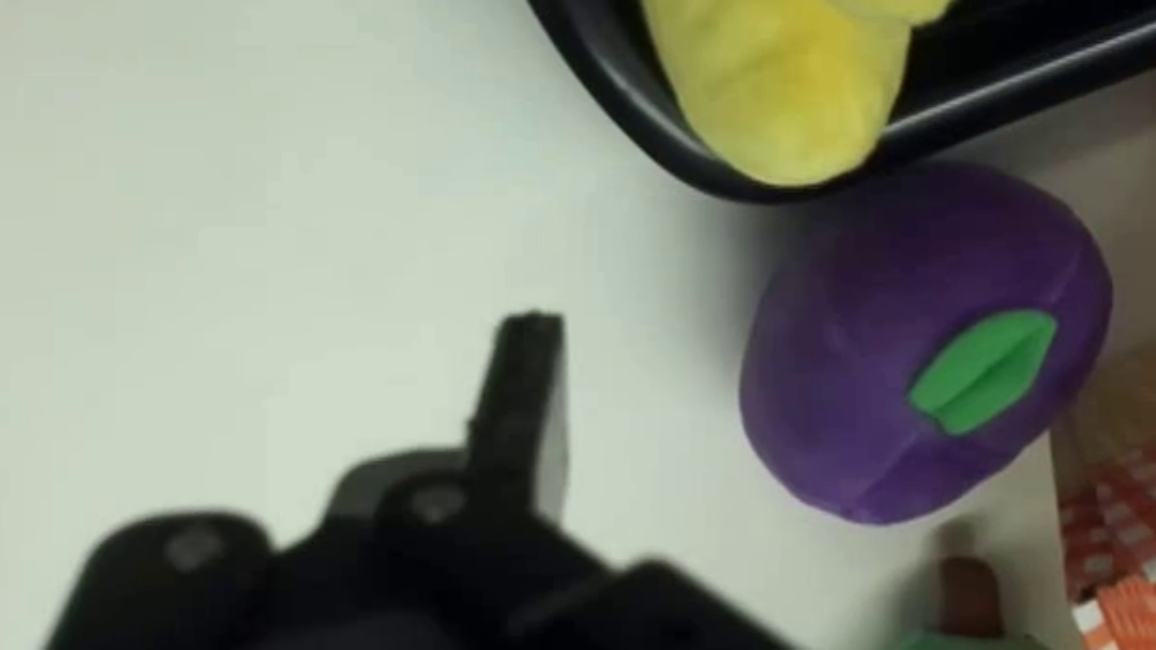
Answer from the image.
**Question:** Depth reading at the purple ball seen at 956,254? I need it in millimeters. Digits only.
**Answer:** 273

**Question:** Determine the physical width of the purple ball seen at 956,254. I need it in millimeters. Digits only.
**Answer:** 82

